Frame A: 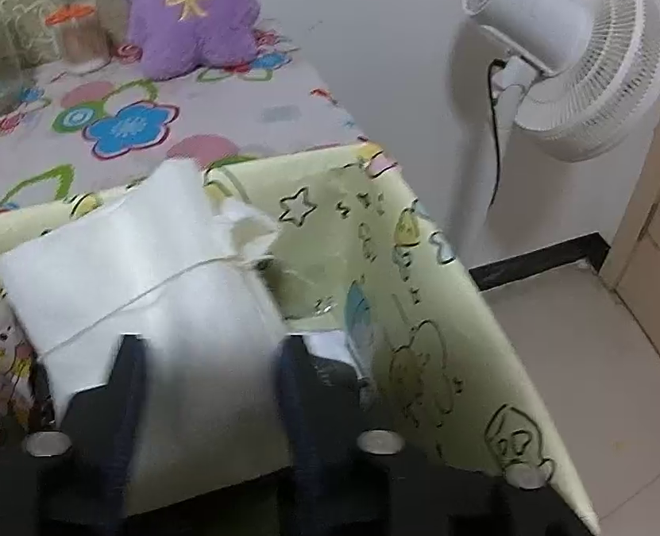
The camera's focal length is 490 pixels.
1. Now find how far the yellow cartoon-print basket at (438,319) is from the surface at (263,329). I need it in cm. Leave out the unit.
4.9
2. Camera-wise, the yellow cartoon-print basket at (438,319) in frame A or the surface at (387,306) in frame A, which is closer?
yellow cartoon-print basket at (438,319) in frame A
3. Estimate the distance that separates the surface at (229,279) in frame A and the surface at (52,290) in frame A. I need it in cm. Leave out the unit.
5.1
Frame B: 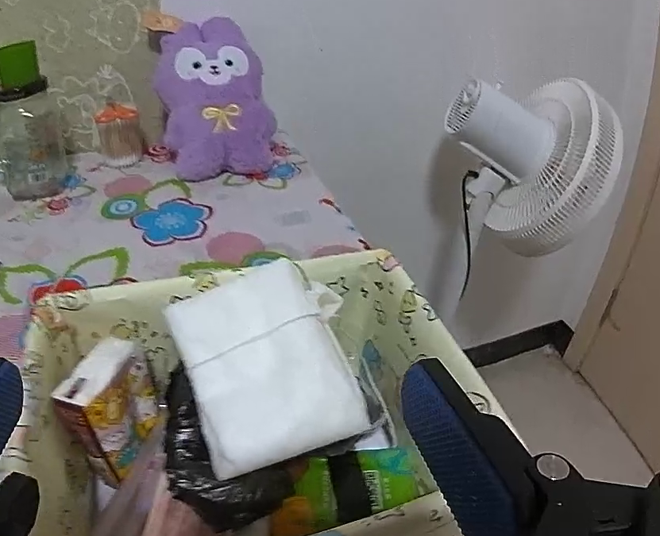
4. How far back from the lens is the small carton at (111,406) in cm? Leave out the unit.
20.4
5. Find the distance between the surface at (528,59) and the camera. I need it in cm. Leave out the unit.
81.0
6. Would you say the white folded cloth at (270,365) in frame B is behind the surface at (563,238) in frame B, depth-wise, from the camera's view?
no
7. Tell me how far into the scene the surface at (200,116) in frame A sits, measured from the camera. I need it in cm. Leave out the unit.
38.3
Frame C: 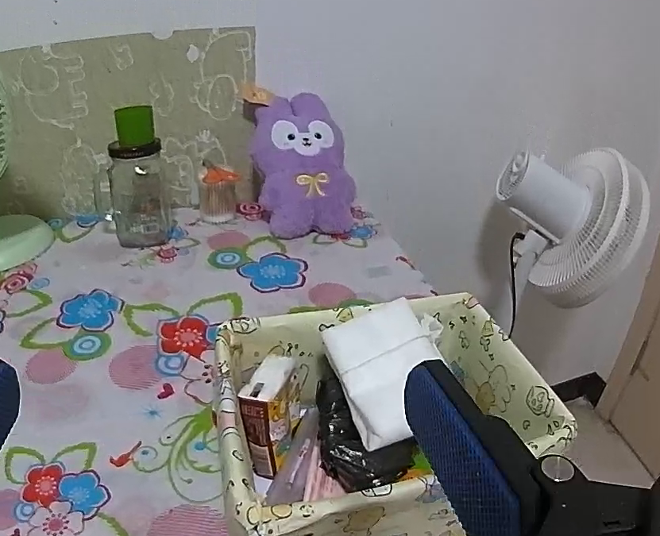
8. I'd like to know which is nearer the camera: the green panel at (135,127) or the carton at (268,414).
carton
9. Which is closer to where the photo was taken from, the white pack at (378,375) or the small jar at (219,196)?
white pack
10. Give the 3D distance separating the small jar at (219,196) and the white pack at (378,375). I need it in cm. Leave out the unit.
46.4
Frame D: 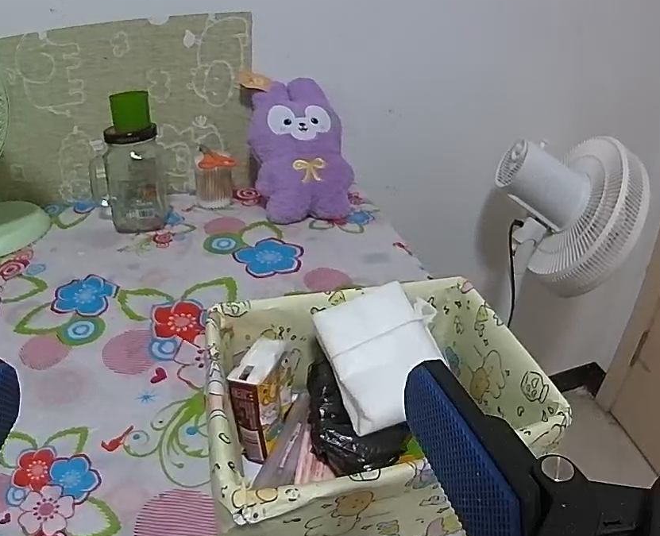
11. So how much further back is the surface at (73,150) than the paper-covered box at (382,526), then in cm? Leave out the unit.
43.4
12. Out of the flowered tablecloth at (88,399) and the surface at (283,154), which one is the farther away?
surface at (283,154)
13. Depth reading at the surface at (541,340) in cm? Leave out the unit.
121.2
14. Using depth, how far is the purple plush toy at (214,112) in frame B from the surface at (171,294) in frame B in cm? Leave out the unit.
35.8
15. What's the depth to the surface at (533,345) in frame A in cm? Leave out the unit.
111.7
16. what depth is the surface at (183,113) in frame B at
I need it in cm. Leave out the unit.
53.7
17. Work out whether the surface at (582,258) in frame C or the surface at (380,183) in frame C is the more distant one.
surface at (380,183) in frame C
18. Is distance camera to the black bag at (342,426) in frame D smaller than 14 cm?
no
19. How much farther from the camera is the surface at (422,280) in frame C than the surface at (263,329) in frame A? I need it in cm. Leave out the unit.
46.3
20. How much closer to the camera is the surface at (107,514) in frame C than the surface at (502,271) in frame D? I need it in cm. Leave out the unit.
76.1
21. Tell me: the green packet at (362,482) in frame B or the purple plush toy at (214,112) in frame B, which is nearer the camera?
green packet
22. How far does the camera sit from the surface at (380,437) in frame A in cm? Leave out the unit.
8.8
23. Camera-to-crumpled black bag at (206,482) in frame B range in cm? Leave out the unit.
19.2
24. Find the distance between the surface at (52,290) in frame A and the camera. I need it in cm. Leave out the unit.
12.1
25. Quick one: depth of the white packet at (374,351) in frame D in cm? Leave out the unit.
30.0
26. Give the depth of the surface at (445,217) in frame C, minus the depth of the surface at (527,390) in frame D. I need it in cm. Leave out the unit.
63.7
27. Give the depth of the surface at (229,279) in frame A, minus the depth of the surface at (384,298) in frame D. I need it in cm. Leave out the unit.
-19.7
